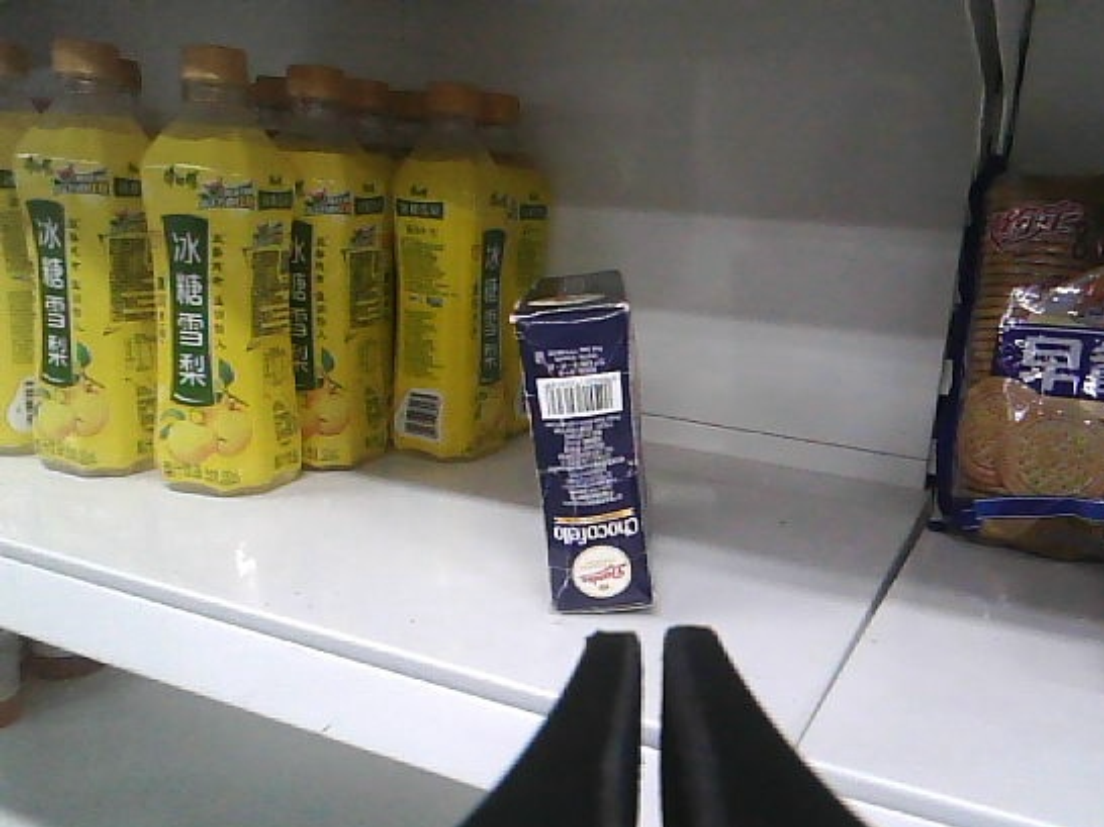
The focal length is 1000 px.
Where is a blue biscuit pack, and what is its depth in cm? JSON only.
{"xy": [573, 322], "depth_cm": 36.3}
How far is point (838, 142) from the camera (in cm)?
59.7
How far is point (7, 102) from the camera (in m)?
0.537
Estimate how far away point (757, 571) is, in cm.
45.8
